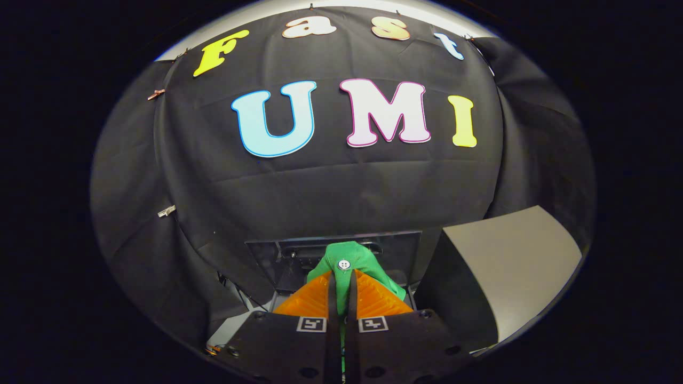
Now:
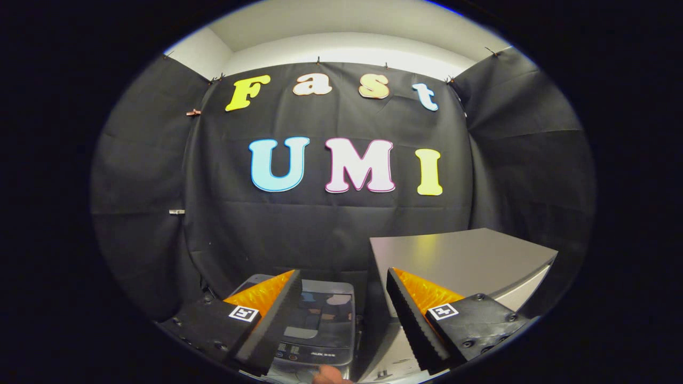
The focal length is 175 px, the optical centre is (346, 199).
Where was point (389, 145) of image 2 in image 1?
[421, 88]
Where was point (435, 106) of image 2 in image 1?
[461, 56]
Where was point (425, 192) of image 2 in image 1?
[460, 143]
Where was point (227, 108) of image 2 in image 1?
[195, 73]
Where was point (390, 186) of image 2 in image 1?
[426, 136]
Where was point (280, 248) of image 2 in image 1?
[300, 224]
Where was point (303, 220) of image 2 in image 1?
[323, 187]
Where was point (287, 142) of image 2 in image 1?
[284, 89]
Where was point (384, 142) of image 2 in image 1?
[415, 84]
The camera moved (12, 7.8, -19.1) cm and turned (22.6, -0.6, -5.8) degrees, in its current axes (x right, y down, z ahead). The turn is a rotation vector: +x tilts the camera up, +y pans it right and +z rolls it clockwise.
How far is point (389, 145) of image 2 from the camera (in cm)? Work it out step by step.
Same point in image 1: (421, 88)
Lens distortion: too large to triangulate
Depth ≈ 87.3 cm
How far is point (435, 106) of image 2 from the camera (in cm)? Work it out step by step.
Same point in image 1: (461, 56)
Lens distortion: too large to triangulate
Depth ≈ 90.8 cm
